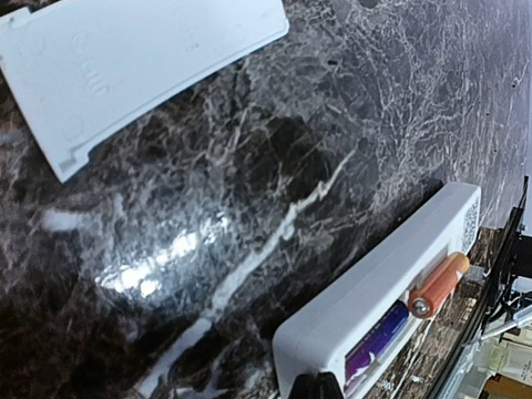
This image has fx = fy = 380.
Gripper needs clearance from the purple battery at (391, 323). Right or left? Left.
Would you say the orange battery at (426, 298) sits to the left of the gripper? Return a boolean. False
